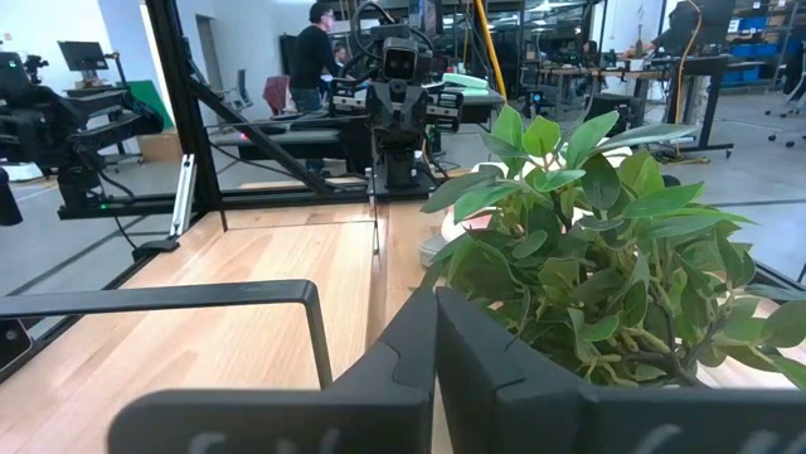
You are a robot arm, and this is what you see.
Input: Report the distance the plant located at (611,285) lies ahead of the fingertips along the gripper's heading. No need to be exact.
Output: 8 centimeters
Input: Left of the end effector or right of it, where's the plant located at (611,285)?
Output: right
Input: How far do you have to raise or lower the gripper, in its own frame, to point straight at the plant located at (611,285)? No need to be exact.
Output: down 4 centimeters
